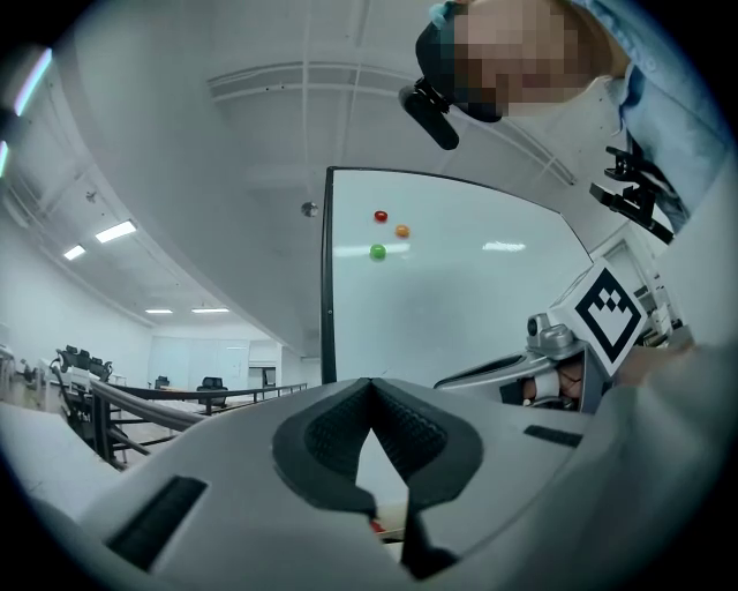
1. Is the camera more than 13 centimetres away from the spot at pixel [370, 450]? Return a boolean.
True
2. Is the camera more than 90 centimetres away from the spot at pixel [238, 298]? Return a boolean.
True
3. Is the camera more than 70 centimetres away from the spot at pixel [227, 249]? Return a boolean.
True
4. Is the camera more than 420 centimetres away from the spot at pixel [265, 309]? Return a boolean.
False
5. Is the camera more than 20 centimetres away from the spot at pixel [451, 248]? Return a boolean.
True
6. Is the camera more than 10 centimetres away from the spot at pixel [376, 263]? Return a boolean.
True
